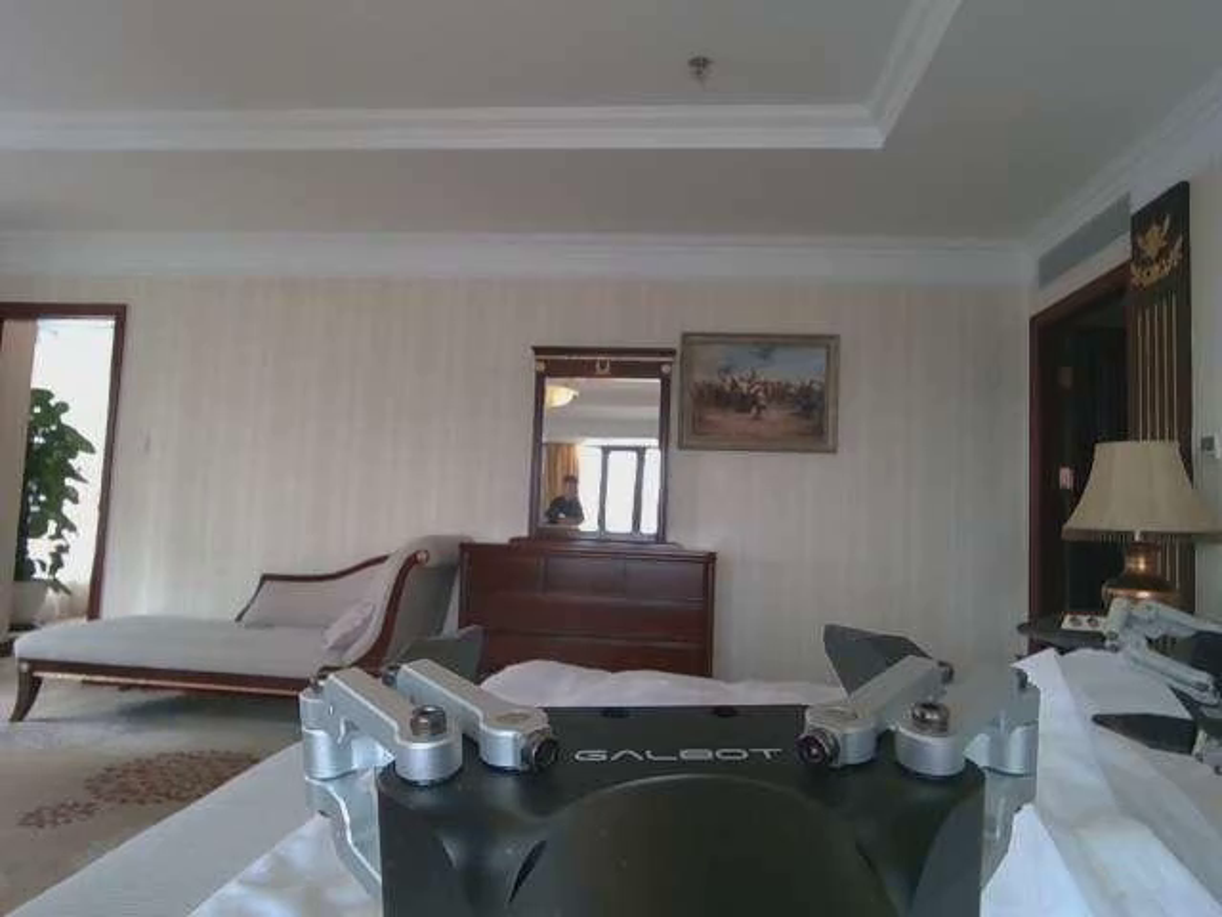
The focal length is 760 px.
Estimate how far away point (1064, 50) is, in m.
2.34
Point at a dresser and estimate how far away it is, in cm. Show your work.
Location: (583, 602)
Edges: (460, 604), (712, 609)
Span in the image = sqrt((712 - 460)^2 + (609 - 604)^2) = 252 px
Real span ≈ 114.7 cm
Distance from the camera = focal length * real span / span in the image = 760 * 114.7 / 252 = 345.9 cm
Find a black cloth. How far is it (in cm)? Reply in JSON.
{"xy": [566, 511], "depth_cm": 389.0}
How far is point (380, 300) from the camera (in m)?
4.09
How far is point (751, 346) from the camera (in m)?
3.92
